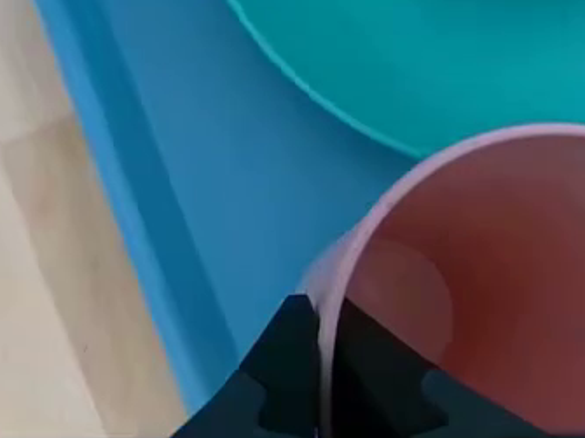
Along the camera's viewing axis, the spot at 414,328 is 7.1 inches out.
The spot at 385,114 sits 7.7 inches from the camera.
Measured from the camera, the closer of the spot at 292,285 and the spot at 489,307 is the spot at 489,307.
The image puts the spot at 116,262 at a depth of 8.7 inches.
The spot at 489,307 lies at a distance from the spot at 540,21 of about 4.5 inches.
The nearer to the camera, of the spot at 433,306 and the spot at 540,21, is the spot at 433,306.
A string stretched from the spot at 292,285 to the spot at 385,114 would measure 2.9 inches.
